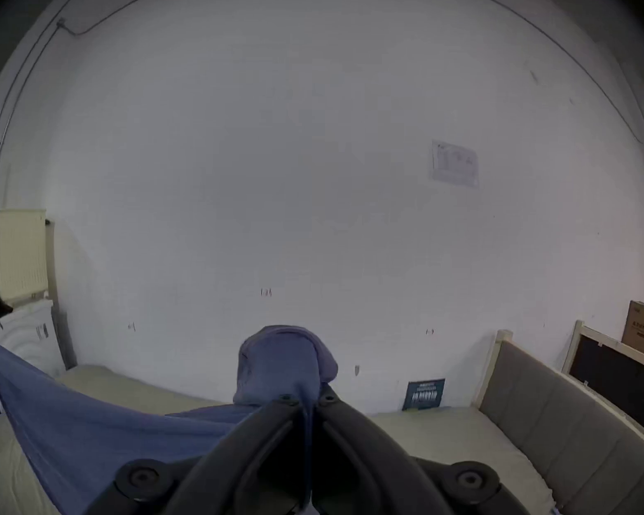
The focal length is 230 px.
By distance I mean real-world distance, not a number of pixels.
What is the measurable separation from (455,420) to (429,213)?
2.634 ft

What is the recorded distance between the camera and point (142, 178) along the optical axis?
73.5 cm

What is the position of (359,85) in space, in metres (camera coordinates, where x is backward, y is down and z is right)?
(-0.728, -0.647, 0.143)

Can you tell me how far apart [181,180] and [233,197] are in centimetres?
23.1

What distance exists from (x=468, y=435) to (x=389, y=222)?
32.52 inches

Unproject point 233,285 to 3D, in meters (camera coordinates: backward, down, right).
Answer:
(-0.771, 0.093, -0.308)

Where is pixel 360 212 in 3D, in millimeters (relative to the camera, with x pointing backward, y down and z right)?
(-766, -151, 128)

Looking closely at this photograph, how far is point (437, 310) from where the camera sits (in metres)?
0.794

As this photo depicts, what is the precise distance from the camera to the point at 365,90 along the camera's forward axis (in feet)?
2.395

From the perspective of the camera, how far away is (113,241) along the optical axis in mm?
751

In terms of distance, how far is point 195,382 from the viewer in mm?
785

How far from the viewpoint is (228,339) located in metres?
0.782

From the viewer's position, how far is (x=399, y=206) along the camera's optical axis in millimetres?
767

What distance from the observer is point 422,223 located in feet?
2.535

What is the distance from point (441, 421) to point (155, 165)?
4.937 feet

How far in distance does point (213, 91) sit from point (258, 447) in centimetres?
105.9

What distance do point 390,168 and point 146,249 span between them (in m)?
0.960

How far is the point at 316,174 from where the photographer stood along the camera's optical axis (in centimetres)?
75.3
